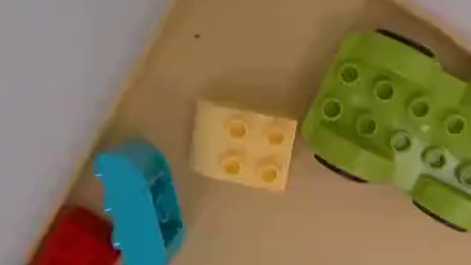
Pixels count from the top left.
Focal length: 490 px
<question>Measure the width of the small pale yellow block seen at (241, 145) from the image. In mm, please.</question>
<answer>32 mm.</answer>
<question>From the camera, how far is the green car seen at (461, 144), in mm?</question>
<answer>205 mm.</answer>
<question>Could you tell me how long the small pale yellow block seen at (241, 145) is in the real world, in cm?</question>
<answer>4.7 cm.</answer>
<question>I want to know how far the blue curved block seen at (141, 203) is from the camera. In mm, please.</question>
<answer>215 mm.</answer>
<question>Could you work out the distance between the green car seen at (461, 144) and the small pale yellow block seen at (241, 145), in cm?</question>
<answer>9.6 cm.</answer>
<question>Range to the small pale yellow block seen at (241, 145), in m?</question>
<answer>0.219 m.</answer>
